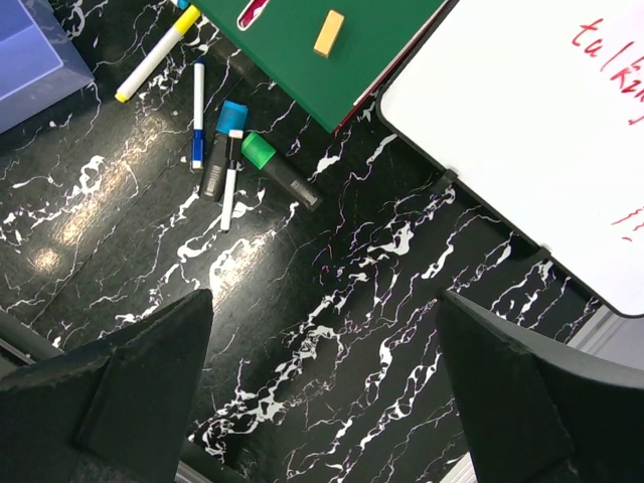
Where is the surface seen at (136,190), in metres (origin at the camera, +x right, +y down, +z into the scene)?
(-0.206, -0.060, 0.426)

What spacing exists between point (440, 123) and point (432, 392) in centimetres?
32.6

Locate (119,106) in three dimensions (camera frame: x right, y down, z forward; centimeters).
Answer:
(-21.8, -14.7, 41.2)

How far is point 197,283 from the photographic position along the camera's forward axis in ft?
1.468

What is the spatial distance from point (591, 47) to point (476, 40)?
92 mm

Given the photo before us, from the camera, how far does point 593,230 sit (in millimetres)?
422

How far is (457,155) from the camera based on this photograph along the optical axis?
40.8 cm

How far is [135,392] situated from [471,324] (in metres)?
0.089

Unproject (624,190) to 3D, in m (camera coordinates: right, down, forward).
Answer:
(0.298, -0.055, 0.389)

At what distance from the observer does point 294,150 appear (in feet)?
1.428

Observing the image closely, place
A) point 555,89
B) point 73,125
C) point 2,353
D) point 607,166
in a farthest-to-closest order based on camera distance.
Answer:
point 2,353 → point 73,125 → point 607,166 → point 555,89

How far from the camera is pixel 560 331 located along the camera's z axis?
0.501 metres

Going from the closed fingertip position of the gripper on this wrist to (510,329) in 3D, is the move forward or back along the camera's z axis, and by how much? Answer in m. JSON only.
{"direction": "back", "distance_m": 0.048}

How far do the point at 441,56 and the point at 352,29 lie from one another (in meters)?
0.085

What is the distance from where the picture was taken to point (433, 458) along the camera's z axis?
511 millimetres

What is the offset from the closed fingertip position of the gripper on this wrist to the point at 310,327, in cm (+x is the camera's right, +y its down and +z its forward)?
(-1.7, 7.7, 31.9)

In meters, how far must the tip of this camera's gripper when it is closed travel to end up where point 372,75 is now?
0.268

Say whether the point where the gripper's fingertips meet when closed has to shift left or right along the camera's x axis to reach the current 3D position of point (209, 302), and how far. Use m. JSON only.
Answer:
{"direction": "left", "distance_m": 0.042}

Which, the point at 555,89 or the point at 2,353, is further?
the point at 2,353

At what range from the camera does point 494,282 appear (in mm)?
482

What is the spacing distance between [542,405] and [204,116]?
42.1 cm

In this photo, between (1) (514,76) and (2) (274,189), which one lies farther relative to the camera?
(2) (274,189)

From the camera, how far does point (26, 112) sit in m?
0.391

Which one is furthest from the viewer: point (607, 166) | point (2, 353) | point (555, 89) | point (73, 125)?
point (2, 353)

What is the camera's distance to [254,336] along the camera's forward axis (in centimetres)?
46.3

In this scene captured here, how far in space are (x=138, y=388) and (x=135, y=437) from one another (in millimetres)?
11

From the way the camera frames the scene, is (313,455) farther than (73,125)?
Yes
